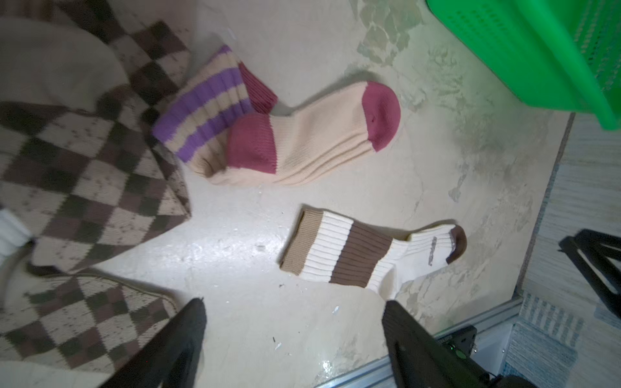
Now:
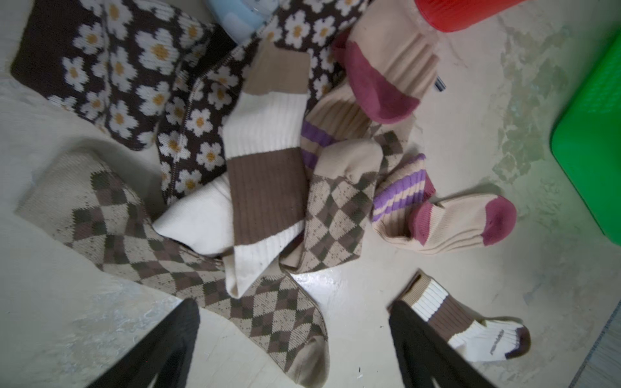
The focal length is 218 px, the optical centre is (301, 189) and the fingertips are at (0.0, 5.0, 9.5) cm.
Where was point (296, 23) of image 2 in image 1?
out of view
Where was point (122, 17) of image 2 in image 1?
out of view
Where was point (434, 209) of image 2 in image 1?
[275, 121]
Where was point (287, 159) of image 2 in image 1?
out of view
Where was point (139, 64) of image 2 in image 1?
out of view
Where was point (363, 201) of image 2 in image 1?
[122, 136]
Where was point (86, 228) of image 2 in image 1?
out of view
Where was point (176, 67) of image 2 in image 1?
out of view
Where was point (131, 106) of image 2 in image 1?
out of view
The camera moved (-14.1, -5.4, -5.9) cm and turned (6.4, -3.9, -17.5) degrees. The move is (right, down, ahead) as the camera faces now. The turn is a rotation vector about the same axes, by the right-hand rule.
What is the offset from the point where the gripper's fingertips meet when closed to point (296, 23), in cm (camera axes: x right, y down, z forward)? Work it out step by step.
Match in image 1: out of view, so can't triangulate
Estimated depth: about 14.1 cm
Right of the camera: about -0.3 cm
Down from the camera: about -10.1 cm
Offset = (right, down, depth) - fingertips = (-0.3, -10.1, 14.1) - (0.0, 5.0, 9.5) = (-0.3, -15.1, 4.6) cm
If I closed now, would that point be between the fingertips? no
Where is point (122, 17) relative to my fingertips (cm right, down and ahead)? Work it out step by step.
Match in image 1: out of view, so can't triangulate
Estimated depth: about 10.5 cm
Right of the camera: about -8.7 cm
Down from the camera: about -7.8 cm
Offset = (right, down, depth) - fingertips = (-8.7, -7.8, 10.5) - (0.0, 5.0, 9.5) = (-8.7, -12.8, 1.0) cm
If I closed now, would that point be between the fingertips? no
